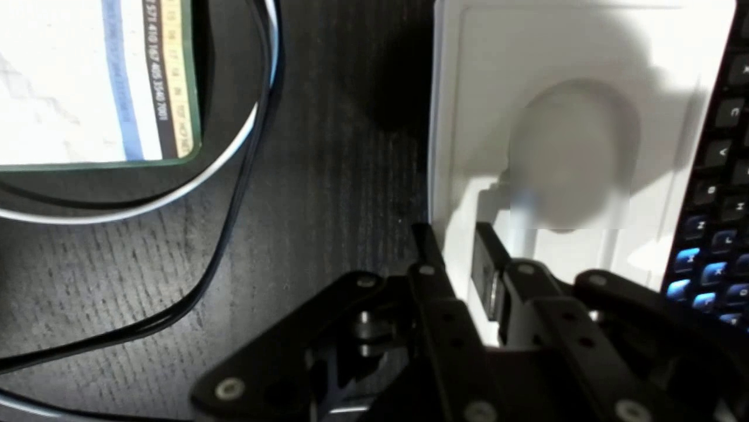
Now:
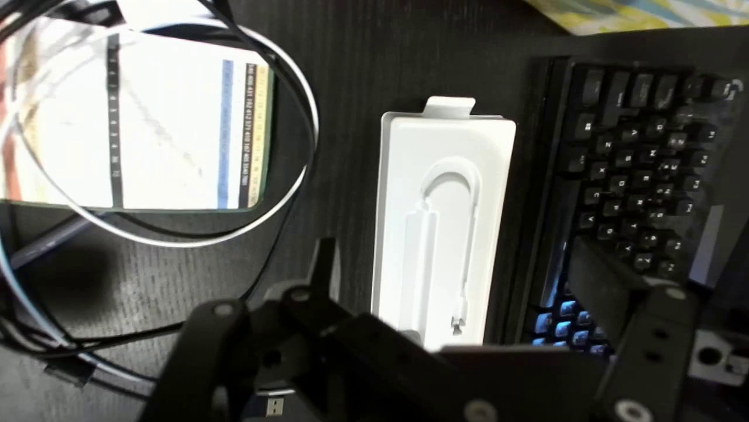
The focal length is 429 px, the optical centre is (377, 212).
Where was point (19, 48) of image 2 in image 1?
out of view
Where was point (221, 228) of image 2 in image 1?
[143, 192]
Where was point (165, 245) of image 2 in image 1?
[56, 222]
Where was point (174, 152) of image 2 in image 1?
[35, 68]
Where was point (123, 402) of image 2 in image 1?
out of view
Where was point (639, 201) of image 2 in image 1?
out of view
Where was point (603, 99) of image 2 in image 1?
out of view
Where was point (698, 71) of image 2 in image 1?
out of view
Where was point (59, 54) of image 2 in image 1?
out of view
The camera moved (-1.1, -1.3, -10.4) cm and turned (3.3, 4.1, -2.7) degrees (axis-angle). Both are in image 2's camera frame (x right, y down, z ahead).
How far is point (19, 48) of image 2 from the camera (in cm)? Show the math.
In image 1: out of view, so can't triangulate
Depth: about 21.6 cm
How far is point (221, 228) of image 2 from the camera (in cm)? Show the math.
In image 1: (143, 192)
Lens distortion: small
Without the rotation = (143, 192) rotated by (-3.3, -4.1, 2.7) degrees = (103, 204)
Disparity in x = 103 - 221 = -118 px
Pixels from centre = 103 - 377 = -274 px
Depth = (focal length * move right - pixels from centre * move ahead) / disparity = (429 * (-1.1) - (-274) * (-10.4)) / (-118) = (-471.9 - 2849.6) / (-118) = -3321.5 / (-118) = 28.1 cm
